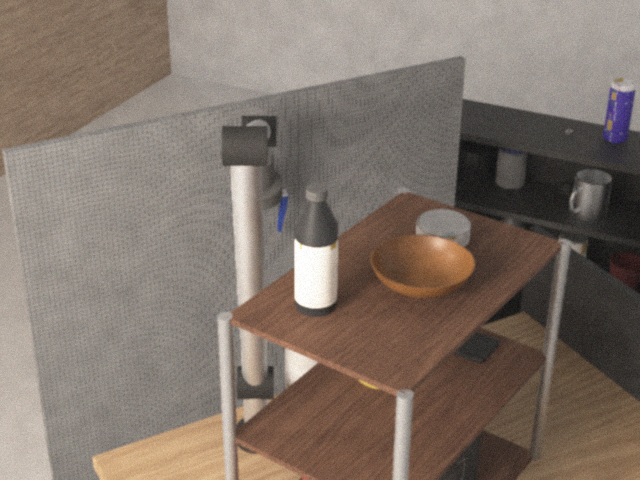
The can at column 444, row 225 is how far from the camera? Round it. Write numbers in words.
Answer:
one hundred seventy-one centimetres
Give the 3D distance separating the bowl at column 422, row 265 and the can at column 444, row 225. Round it. Write numbers in words.
Answer:
nine centimetres
checking depth order, the spot at pixel column 523, row 350 or the bottle at column 316, row 255 nearer the camera?
Answer:
the bottle at column 316, row 255
What's the camera-distance offset of the spot at pixel column 236, row 111 beyond the spot at pixel column 230, row 437? Round it. Write numbers in words.
Answer:
forty-nine centimetres
Depth reading at the bowl at column 422, row 265? Round it. Write numbers in words.
Answer:
one hundred sixty-seven centimetres
Range to the spot at pixel column 412, row 454? Round it. Write numbers in words.
Answer:
one hundred sixty-three centimetres
From the camera, how far is the spot at pixel column 310, row 281? Round it. Write numbers in words.
Answer:
one hundred fifty-three centimetres
